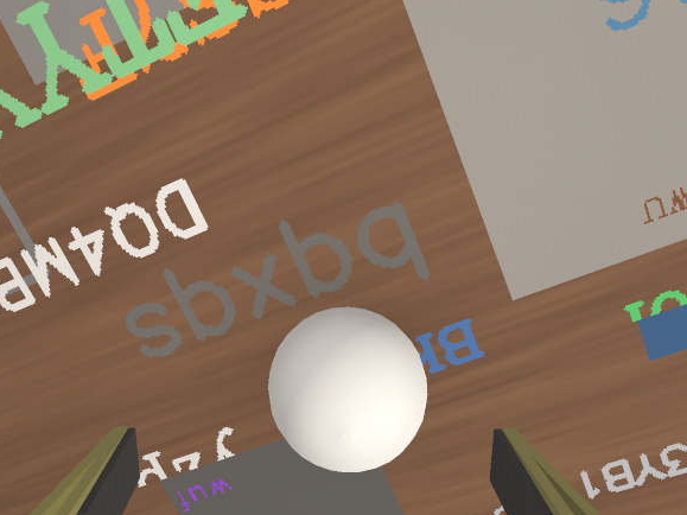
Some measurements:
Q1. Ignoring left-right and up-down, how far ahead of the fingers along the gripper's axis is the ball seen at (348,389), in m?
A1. Moving straight along its axis, the tool tip reaches the level of the ball seen at (348,389) after 0.012m.

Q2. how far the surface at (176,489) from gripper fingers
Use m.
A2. Straight-line range from the fingertips to the surface at (176,489): 0.096m.

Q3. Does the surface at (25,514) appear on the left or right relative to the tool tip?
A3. Horizontally, the surface at (25,514) is offset from the gripper to the left.

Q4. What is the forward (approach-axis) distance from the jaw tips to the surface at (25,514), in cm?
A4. The remaining forward travel before the fingers are even with the surface at (25,514) is 6.2cm.

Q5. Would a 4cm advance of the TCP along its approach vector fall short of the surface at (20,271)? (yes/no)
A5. Yes.

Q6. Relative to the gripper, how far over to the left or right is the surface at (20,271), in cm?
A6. The arm's lateral step to align the jaws with the surface at (20,271) is 9.3cm left.

